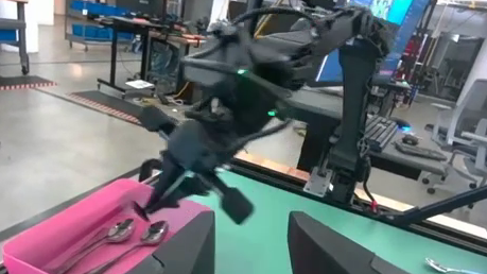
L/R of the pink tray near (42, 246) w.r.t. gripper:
left
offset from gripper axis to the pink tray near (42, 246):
25 cm left and 21 cm down
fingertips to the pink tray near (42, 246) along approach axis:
30 cm
